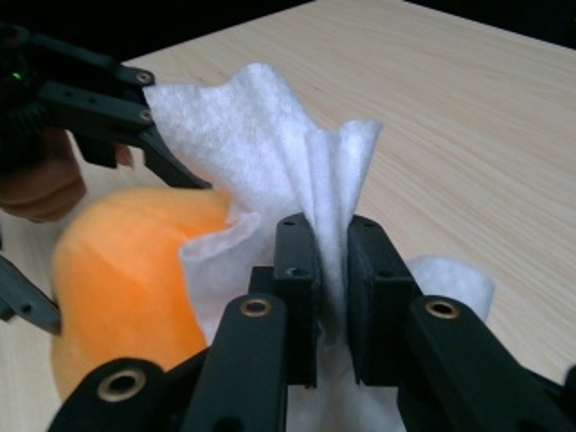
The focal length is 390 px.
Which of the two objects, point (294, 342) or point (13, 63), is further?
point (13, 63)

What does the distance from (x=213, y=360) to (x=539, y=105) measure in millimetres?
395

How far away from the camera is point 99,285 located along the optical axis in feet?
0.331

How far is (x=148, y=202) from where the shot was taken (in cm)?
12.1

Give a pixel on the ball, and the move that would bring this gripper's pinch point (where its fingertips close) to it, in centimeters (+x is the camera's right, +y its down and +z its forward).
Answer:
(130, 288), offset (-4.8, 1.2, -1.5)

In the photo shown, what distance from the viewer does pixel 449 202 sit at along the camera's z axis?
10.68 inches

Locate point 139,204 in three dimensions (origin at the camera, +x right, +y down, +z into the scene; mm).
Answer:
(-45, -4, 119)

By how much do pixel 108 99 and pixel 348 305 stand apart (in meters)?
0.139

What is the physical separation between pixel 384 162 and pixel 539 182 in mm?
109

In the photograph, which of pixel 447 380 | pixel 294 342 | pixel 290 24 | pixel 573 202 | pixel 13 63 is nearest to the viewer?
pixel 447 380

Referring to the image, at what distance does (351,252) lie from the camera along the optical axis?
0.295 feet

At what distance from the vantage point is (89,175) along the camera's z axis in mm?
332

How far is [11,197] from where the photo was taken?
0.186 m

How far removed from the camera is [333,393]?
0.088 metres

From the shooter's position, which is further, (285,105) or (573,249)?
(573,249)

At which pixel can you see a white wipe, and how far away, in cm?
[283, 171], 11.8 cm

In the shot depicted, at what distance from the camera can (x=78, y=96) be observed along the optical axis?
0.164 m

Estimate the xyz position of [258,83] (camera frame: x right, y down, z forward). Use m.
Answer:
(-0.010, -0.045, 0.133)

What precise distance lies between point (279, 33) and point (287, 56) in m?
0.077
